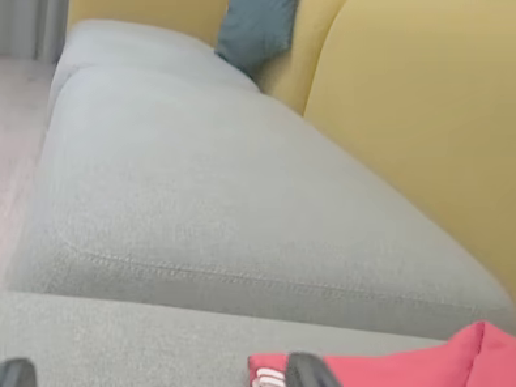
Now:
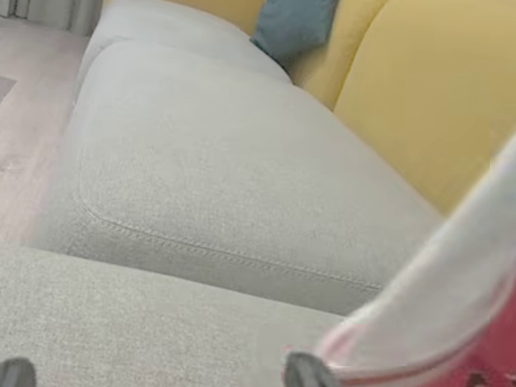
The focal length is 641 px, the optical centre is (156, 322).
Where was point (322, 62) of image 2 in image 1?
[287, 68]
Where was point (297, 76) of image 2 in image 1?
[264, 84]
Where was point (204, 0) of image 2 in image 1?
[166, 17]
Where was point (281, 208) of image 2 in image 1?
[257, 222]
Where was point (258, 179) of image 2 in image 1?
[232, 195]
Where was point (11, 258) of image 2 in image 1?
out of view
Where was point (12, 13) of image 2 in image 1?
out of view
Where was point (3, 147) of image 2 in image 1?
out of view
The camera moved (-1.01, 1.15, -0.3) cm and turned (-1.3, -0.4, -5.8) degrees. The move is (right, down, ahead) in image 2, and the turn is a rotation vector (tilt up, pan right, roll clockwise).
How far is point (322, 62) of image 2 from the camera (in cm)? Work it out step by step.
Same point in image 1: (287, 68)
Lens distortion: small
Corrected for the turn = (287, 68) rotated by (1.3, 0.4, 5.8) degrees = (319, 66)
Disparity in y = 66 - 62 = 4 px, too small to triangulate
Estimated depth ~ 170.5 cm
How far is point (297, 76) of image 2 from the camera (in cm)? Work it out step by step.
Same point in image 1: (264, 84)
Lens distortion: small
Corrected for the turn = (264, 84) rotated by (1.3, 0.4, 5.8) degrees = (294, 80)
Disparity in y = 80 - 76 = 4 px, too small to triangulate
Estimated depth ~ 185.4 cm
